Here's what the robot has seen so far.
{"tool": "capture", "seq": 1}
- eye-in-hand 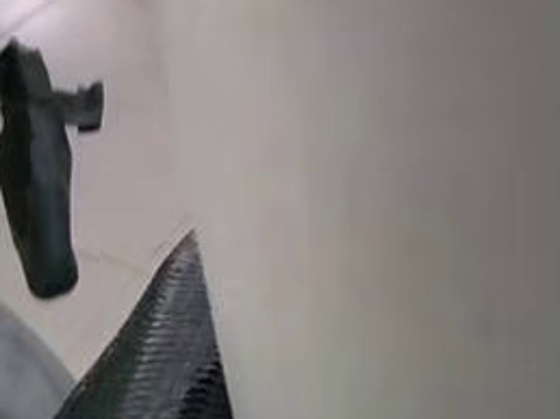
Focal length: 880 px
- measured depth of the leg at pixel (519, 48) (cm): 5
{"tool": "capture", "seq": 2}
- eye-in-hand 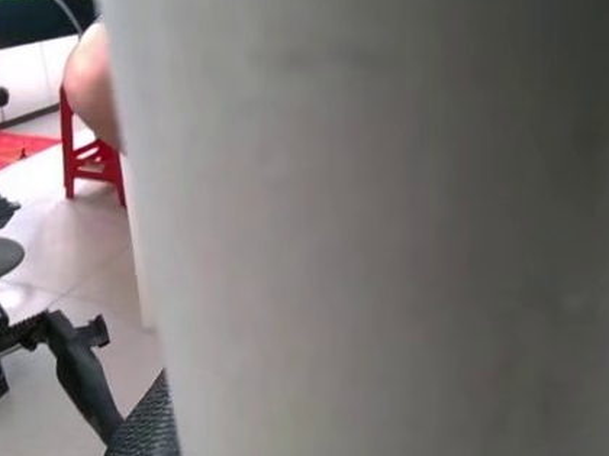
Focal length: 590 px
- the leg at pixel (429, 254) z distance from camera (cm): 5
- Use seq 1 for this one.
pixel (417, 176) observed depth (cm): 5
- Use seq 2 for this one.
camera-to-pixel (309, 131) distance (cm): 5
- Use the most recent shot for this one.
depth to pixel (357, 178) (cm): 5
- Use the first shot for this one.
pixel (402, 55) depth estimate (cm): 5
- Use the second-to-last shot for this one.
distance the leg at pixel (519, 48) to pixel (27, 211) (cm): 21
